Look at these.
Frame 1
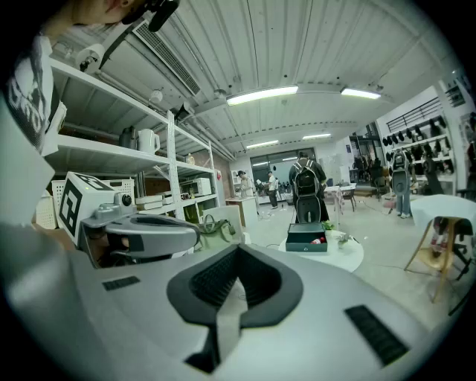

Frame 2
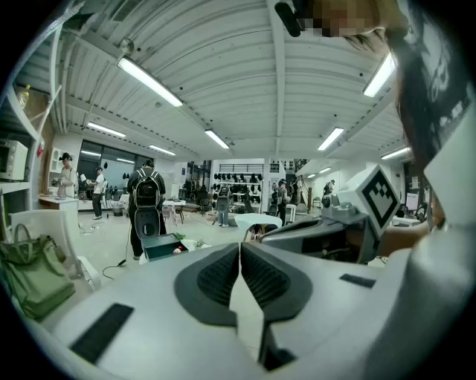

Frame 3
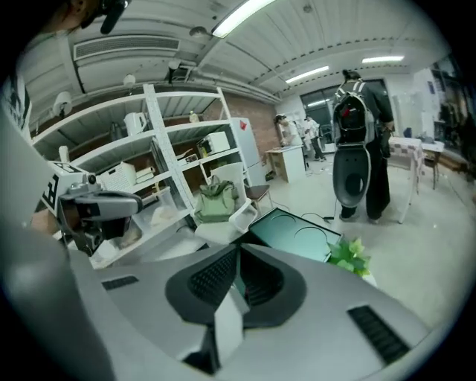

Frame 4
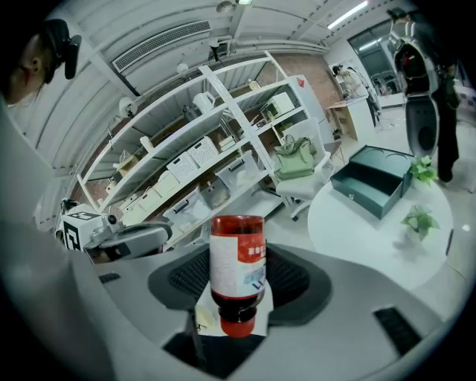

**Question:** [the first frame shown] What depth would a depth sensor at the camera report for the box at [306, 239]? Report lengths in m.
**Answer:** Roughly 0.62 m.

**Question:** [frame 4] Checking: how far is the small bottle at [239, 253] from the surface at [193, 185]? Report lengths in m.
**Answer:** The distance is about 1.68 m.

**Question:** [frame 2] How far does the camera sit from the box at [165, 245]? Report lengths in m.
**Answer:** Maybe 0.59 m.

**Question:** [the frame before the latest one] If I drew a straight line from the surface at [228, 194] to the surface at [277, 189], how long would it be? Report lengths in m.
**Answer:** I'd say 1.54 m.

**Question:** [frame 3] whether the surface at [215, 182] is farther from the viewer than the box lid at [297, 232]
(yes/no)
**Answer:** yes

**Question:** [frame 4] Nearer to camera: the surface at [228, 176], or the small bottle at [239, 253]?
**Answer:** Looks like the small bottle at [239, 253].

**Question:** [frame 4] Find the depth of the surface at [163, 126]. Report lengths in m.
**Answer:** 1.35 m, roughly.

